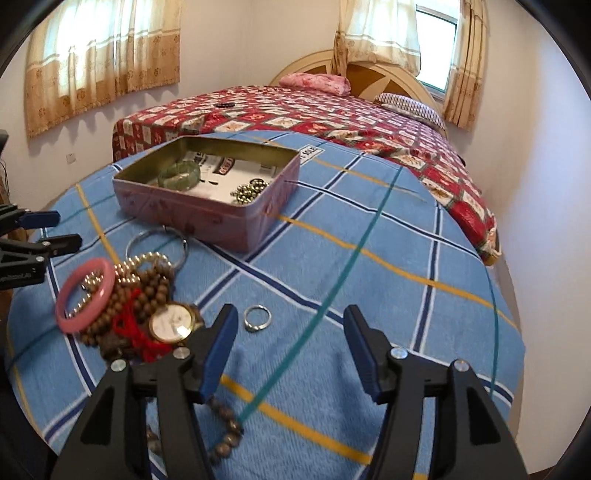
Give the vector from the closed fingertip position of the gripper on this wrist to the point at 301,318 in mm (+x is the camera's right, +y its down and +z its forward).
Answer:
(8, 11, 25)

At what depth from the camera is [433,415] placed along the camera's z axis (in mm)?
94

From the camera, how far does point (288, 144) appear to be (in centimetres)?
38.0

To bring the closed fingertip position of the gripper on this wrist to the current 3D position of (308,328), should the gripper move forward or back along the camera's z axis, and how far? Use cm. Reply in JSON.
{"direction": "forward", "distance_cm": 2.0}

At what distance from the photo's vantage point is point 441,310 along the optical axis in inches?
6.16

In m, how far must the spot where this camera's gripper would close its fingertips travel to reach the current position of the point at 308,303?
0.038

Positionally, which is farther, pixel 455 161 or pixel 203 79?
pixel 203 79

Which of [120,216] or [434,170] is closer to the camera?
[120,216]

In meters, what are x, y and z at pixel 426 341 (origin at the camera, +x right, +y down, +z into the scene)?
(0.104, 0.068, 0.138)

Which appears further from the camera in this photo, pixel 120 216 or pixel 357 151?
pixel 357 151

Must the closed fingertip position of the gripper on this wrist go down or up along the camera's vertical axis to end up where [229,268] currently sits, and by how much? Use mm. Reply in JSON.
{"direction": "up", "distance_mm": 23}

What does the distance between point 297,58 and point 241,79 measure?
2.687ft

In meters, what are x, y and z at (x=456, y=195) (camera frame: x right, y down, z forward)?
(0.365, -0.122, 0.382)

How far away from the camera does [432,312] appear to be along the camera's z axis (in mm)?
157

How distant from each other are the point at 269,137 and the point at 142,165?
24.6cm

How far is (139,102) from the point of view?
138.1 centimetres

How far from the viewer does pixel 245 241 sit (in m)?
0.191

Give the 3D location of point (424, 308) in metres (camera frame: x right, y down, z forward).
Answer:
(0.114, 0.048, 0.161)

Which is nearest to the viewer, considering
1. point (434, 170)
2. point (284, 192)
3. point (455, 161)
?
point (284, 192)

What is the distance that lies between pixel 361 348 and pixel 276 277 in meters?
0.108

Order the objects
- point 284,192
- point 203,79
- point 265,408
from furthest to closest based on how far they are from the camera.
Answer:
point 203,79 > point 284,192 > point 265,408

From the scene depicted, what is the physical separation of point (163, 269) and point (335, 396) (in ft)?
0.479

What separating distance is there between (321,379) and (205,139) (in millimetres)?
335

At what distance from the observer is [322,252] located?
0.672ft

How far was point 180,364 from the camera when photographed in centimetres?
6.5

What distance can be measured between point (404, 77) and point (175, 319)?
242.5 cm

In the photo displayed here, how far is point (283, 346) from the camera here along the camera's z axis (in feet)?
0.455
